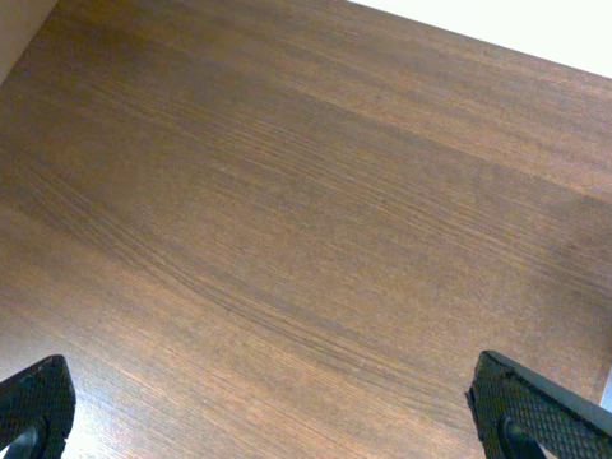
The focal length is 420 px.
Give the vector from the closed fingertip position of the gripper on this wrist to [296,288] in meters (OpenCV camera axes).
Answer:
(-0.003, 0.029, 0.347)

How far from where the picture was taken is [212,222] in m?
0.467

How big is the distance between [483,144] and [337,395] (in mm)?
316

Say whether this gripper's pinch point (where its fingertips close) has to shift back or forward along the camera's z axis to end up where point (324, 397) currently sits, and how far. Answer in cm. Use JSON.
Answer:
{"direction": "forward", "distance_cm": 31.7}

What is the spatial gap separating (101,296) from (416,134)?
1.319 feet

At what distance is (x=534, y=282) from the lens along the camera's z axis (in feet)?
1.421

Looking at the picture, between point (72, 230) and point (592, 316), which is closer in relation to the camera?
point (592, 316)

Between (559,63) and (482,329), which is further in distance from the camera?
(559,63)

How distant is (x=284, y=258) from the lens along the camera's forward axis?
45.2cm

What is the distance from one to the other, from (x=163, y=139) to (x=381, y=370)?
0.364m

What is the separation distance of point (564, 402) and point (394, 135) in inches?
17.27

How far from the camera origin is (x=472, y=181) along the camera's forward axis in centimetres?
46.5

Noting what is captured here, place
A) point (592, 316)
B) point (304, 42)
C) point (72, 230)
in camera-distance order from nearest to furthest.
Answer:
1. point (592, 316)
2. point (72, 230)
3. point (304, 42)

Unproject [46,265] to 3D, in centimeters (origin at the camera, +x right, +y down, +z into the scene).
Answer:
(-30.4, 4.3, 46.2)

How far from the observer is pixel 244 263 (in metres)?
0.452

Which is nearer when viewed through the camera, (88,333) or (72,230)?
(88,333)

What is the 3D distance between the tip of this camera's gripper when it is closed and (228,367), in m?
0.353

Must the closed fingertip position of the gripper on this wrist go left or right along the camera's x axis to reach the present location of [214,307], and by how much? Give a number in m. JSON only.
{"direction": "left", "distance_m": 0.091}

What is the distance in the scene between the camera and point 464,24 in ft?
1.643

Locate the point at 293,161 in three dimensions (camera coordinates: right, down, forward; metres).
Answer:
(-0.015, -0.079, 0.482)

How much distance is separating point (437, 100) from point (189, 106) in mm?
300

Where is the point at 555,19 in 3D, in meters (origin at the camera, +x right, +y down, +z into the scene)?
(0.260, -0.220, 0.449)

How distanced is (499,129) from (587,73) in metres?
0.124

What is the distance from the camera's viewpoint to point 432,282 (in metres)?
0.438

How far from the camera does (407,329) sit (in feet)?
1.397

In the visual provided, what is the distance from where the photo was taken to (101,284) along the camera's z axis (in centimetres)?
45.3

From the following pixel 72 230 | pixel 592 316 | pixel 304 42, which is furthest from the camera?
pixel 304 42
